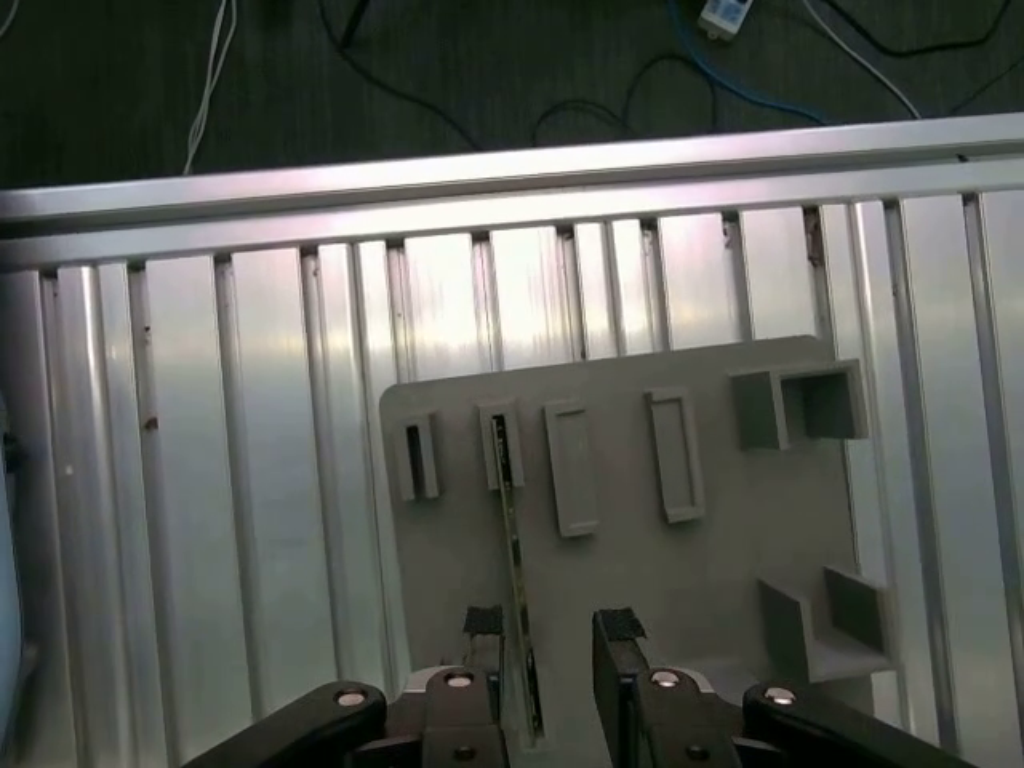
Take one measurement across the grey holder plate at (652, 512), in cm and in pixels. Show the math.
Actual size ≈ 20.6 cm
Edges: (403, 586), (851, 531)
Apparent size = sqrt((851 - 403)^2 + (586 - 531)^2) = 451 px
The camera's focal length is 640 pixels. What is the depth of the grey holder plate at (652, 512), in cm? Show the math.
Depth = focal length * actual size / apparent size = 640 * 20.6 / 451 = 29.2 cm
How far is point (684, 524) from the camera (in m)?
0.287
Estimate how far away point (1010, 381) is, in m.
0.303
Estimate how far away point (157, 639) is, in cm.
28.4
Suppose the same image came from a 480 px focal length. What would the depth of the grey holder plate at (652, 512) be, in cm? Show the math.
Depth = focal length * actual size / apparent size = 480 * 20.6 / 451 = 21.9 cm
